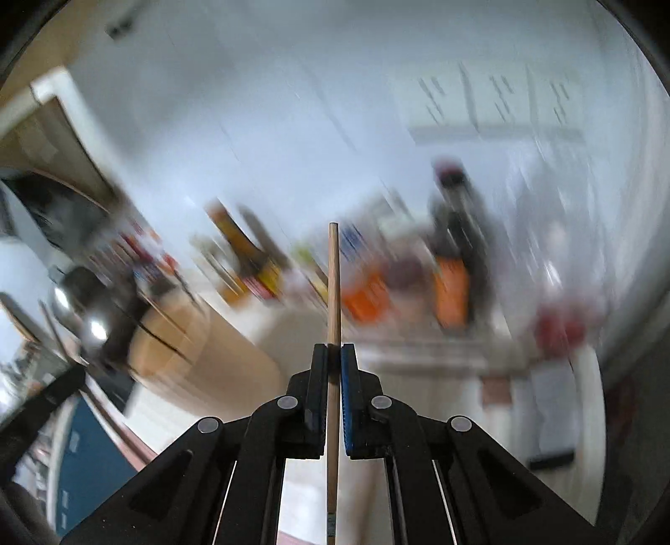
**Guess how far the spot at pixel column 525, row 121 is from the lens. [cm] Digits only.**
21.1

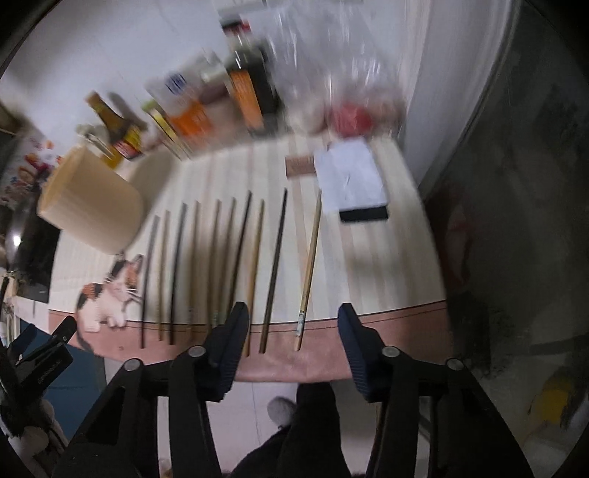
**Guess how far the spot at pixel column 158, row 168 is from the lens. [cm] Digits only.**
45.9

